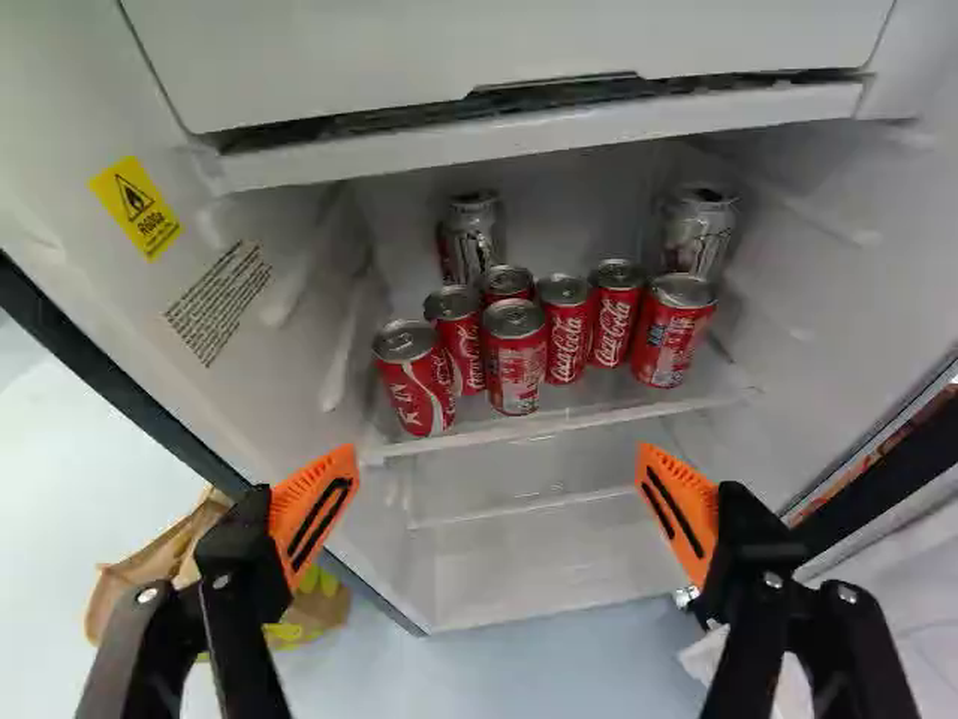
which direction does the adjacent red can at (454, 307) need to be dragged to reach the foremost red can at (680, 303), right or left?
Right
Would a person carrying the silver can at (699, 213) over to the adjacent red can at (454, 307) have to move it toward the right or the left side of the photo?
Left
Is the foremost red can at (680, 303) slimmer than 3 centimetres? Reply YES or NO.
NO
